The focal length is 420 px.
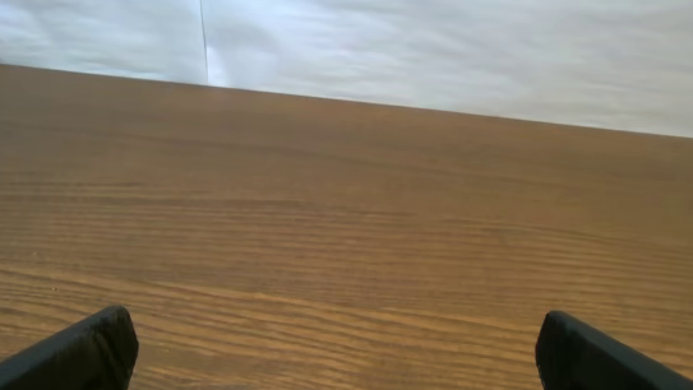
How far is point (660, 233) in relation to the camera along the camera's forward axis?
424 millimetres

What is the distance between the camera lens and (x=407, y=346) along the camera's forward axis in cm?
28.6

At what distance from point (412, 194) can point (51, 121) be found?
0.440 meters

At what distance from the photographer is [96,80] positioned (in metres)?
0.602

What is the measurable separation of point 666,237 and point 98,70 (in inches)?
29.99

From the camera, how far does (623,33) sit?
55.8 centimetres

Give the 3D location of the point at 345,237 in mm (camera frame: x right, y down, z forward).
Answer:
(-1, 39, 376)

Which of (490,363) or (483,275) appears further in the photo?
(483,275)

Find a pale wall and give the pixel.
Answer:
(463, 35)

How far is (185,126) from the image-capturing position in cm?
51.5

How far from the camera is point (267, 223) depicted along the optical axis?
381 mm

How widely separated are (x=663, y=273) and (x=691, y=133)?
382 millimetres

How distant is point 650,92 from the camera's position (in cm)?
60.2

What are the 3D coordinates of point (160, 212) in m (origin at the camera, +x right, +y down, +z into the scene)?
(-0.172, 0.016, 0.380)

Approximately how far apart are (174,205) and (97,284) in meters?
0.107

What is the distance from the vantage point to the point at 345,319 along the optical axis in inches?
11.79

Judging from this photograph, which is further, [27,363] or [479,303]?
[479,303]
